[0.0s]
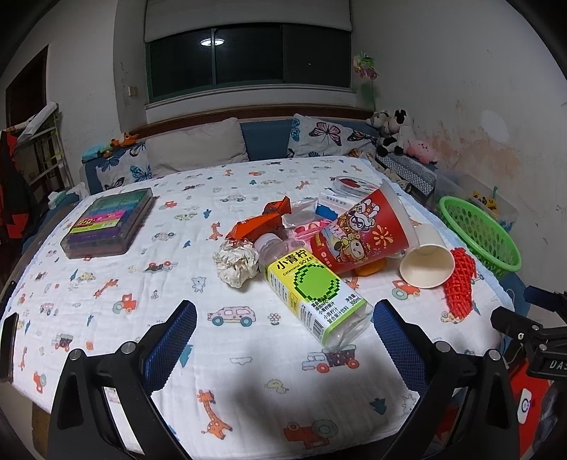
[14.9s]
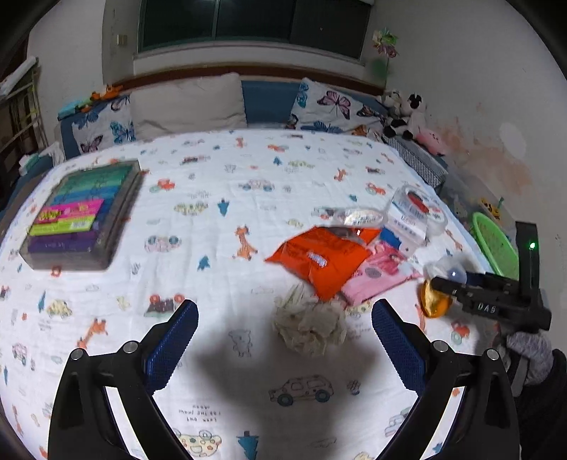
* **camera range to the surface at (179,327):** 8 cm
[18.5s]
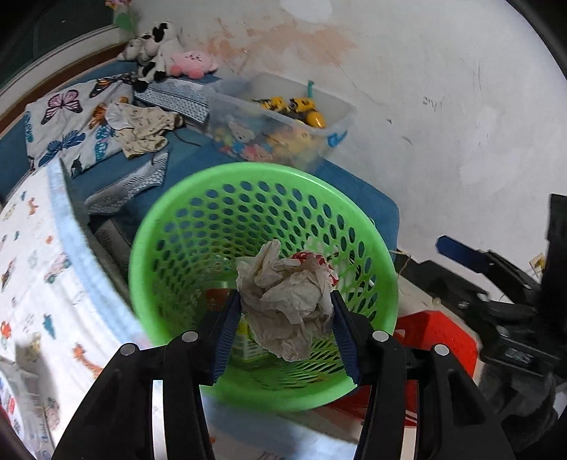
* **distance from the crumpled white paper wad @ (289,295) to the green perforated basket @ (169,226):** 17 cm
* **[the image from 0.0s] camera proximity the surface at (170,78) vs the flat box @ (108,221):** The flat box @ (108,221)
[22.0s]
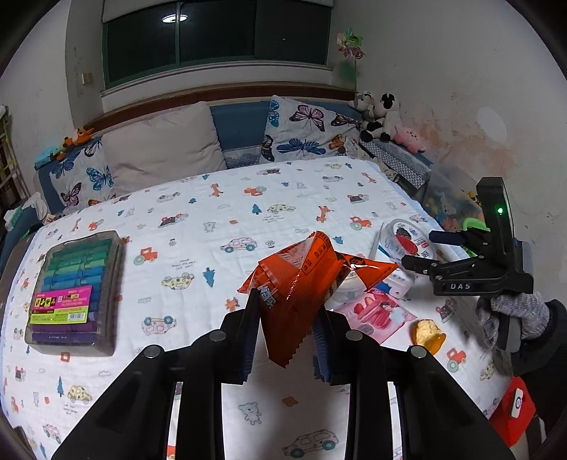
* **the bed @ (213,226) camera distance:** 36 cm
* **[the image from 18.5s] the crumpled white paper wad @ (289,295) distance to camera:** 10 cm
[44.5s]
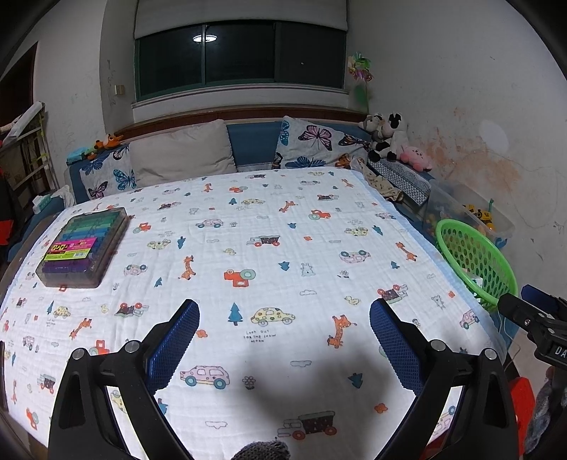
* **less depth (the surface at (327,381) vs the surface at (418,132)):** The surface at (327,381)
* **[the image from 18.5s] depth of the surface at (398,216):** 74 cm
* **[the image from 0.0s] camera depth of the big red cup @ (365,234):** 22 cm
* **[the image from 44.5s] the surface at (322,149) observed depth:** 120 cm
